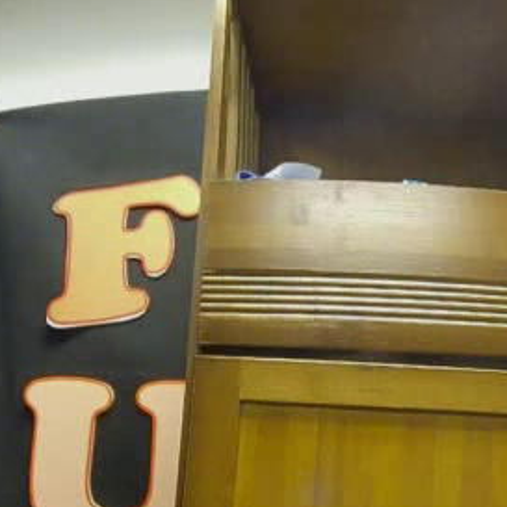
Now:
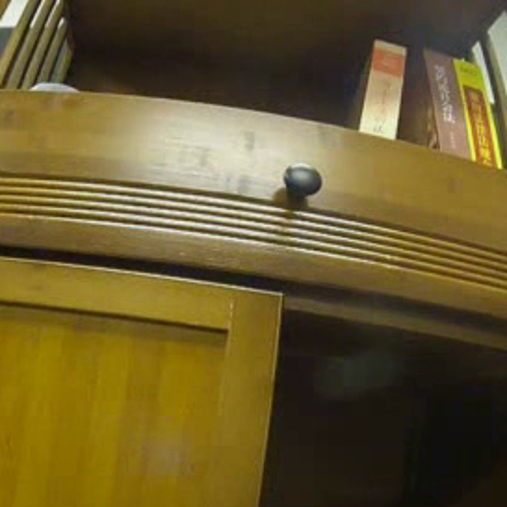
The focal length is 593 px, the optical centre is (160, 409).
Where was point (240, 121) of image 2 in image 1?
[503, 204]
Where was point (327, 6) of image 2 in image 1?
[500, 55]
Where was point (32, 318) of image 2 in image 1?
[369, 419]
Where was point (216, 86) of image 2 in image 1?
[405, 143]
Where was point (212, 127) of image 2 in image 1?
[483, 212]
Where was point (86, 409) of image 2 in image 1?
[428, 503]
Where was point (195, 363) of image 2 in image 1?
out of view
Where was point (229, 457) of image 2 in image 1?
out of view
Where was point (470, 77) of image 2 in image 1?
out of view
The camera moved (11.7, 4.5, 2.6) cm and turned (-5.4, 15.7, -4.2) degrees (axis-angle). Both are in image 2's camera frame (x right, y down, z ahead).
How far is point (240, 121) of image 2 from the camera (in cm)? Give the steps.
Same point in image 1: (503, 204)
Lens distortion: too large to triangulate
Depth by eye ≈ 40.8 cm
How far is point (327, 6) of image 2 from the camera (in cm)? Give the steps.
Same point in image 1: (500, 55)
Lens distortion: too large to triangulate
Depth by eye ≈ 65.0 cm
